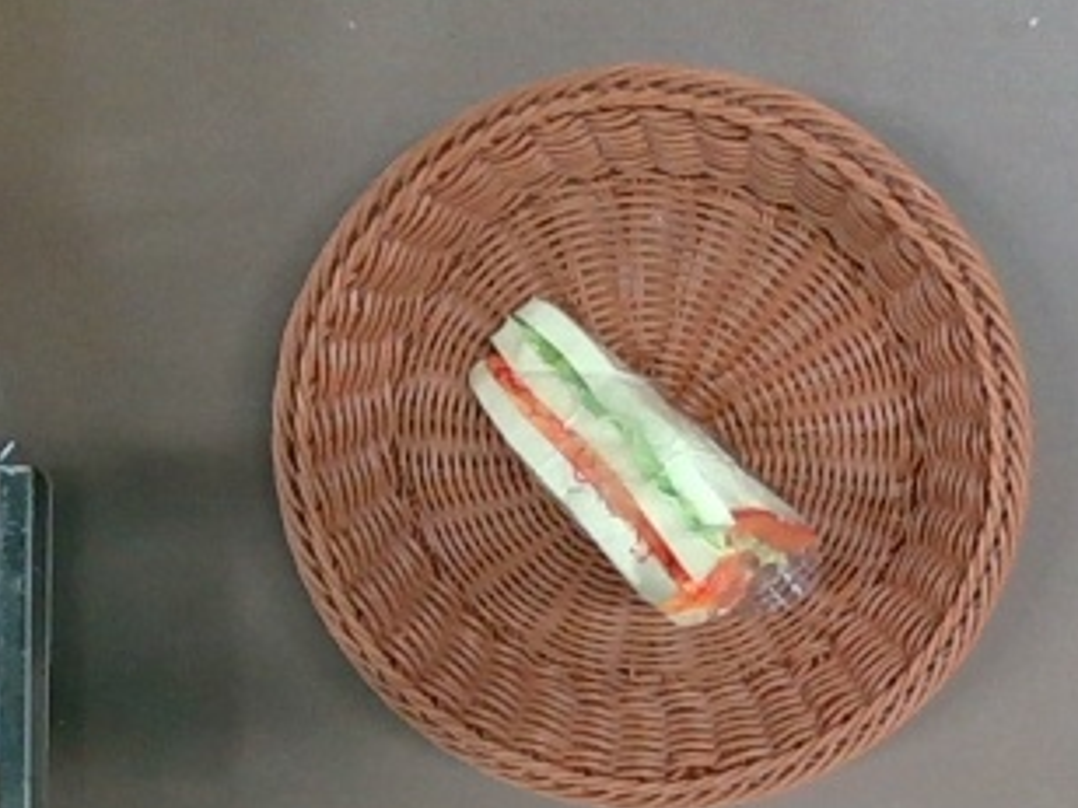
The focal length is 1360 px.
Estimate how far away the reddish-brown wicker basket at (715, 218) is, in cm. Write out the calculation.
Actual size: about 28.9 cm
Opposite edges: (386, 173), (918, 704)
Size in the image = sqrt((918 - 386)^2 + (704 - 173)^2) = 752 px
Depth = focal length * actual size / size in the image = 1360 * 28.9 / 752 = 52.3 cm
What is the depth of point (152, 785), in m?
0.631
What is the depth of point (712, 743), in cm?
57.7
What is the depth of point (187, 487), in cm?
58.8
